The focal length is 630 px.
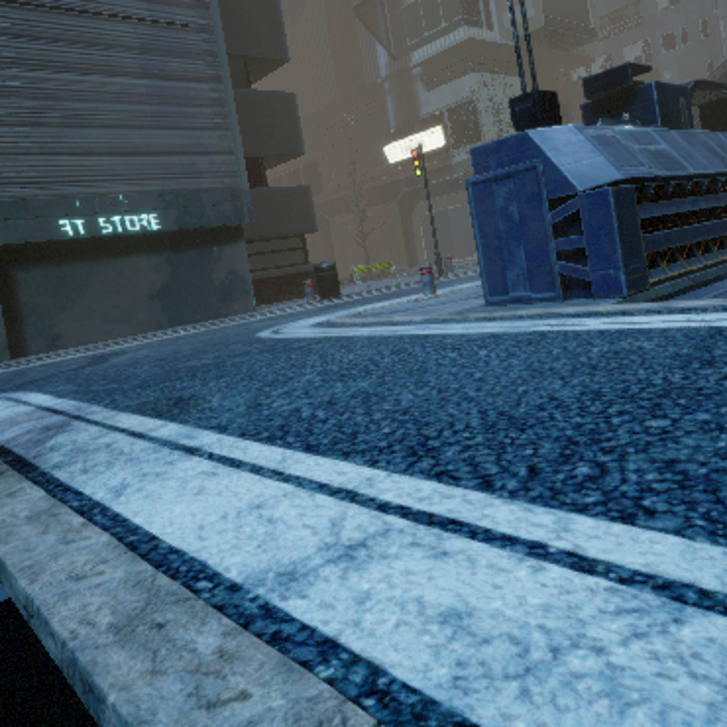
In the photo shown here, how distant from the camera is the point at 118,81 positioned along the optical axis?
13.5 meters

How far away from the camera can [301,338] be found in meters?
7.91

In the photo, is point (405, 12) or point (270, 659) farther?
point (405, 12)

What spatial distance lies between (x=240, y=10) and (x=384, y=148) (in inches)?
801

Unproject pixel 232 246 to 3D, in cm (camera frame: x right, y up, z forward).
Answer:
(-310, 291, 1546)

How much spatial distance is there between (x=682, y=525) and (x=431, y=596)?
26.0 inches

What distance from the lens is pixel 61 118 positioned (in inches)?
509

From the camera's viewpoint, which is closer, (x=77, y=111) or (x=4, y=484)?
(x=4, y=484)

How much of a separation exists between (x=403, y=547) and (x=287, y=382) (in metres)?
3.18

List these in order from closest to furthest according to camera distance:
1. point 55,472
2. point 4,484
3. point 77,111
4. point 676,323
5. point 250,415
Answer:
point 4,484
point 55,472
point 250,415
point 676,323
point 77,111

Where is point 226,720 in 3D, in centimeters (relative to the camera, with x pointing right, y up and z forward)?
(-23, -62, 128)

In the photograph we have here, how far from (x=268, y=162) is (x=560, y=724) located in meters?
20.7

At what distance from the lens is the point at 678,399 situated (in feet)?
8.50

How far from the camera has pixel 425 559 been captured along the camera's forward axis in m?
1.74

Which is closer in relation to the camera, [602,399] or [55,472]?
[602,399]

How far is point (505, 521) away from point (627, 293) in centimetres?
513

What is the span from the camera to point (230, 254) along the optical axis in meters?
15.4

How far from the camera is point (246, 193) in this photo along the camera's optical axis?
1516 centimetres

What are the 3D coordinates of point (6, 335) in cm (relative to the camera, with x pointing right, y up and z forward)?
(-665, 67, 1289)

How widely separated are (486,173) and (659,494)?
6146 mm

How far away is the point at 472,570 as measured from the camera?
1622 millimetres

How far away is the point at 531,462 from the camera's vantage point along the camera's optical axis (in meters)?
2.24

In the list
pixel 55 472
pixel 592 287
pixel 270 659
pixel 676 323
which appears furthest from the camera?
pixel 592 287
